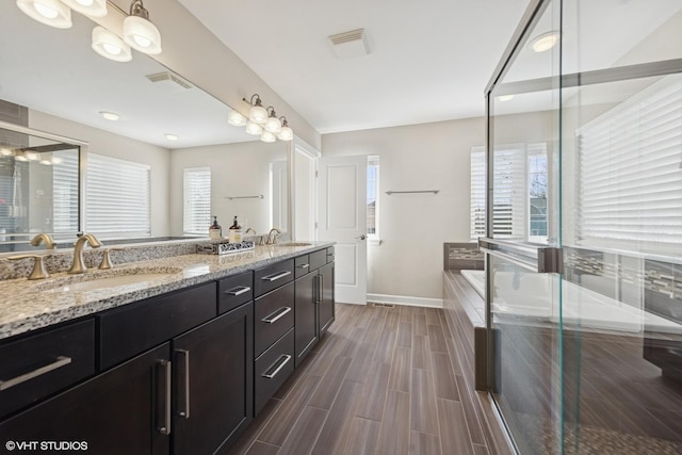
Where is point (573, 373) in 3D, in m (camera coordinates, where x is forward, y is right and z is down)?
(1.01, 0.91, 0.57)

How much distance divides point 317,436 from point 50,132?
1.80m

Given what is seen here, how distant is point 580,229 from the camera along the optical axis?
1.28 meters

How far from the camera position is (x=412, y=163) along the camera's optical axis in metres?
3.42

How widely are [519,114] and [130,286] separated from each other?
1.98 metres

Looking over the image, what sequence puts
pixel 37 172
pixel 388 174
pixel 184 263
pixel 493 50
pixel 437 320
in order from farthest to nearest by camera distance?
pixel 388 174, pixel 437 320, pixel 493 50, pixel 184 263, pixel 37 172

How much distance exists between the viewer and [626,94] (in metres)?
1.42

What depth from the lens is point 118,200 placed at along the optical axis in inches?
49.8

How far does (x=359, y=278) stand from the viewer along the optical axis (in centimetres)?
341

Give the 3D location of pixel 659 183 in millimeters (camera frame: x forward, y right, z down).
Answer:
(1364, 1678, -230)

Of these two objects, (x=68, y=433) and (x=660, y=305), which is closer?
(x=68, y=433)

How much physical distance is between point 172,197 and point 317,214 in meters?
2.17

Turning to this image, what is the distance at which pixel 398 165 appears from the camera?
347 cm

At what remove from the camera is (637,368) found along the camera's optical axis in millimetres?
1383

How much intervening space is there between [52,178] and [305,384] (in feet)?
5.58

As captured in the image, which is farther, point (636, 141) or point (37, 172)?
point (636, 141)

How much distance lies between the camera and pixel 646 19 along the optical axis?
125 cm

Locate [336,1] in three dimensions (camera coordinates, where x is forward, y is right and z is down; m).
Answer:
(1.52, -0.03, -1.33)

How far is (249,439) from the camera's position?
1.29 meters

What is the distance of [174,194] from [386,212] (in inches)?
100

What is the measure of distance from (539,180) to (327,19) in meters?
1.57

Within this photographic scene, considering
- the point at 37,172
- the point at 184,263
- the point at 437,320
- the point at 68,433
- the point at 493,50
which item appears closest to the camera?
the point at 68,433
